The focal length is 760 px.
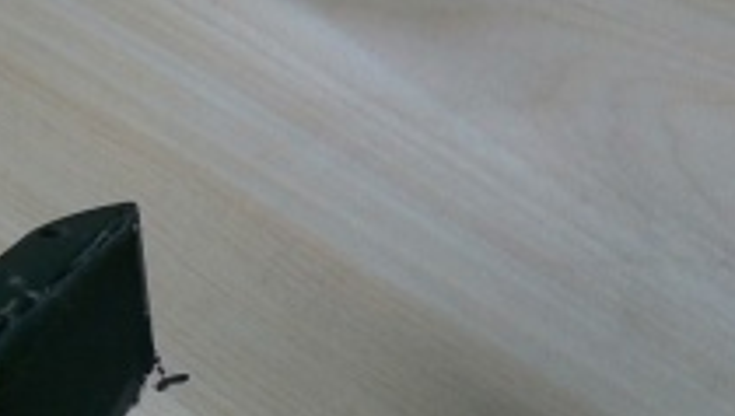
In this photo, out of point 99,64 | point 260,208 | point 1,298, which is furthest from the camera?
point 99,64

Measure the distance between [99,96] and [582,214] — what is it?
0.398 feet

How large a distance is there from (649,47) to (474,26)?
0.140 ft

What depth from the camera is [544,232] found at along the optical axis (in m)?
0.166

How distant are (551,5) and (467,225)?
2.46 inches

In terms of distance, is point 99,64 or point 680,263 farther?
point 99,64

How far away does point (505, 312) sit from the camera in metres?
0.161

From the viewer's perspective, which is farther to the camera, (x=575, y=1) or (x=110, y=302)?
(x=575, y=1)

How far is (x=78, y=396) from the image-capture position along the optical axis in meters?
0.080

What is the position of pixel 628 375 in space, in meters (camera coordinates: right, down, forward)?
(0.053, 0.034, 0.152)

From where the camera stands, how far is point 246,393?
0.162 metres

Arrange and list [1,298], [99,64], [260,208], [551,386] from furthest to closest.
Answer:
1. [99,64]
2. [260,208]
3. [551,386]
4. [1,298]

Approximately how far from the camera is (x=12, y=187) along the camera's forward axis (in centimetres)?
18.7

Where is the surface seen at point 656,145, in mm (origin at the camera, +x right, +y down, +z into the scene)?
(66, -14, 170)

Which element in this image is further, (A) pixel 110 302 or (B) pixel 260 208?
(B) pixel 260 208

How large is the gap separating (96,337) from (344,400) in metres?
0.084

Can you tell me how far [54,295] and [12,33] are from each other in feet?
0.505

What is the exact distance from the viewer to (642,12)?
18.3 cm

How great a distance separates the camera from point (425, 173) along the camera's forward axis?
175 millimetres

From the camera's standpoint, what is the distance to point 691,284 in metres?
0.157

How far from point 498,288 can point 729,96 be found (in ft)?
0.236

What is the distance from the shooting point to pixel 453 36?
18.7 cm

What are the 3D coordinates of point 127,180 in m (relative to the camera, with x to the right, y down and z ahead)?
(-0.056, -0.007, 0.184)
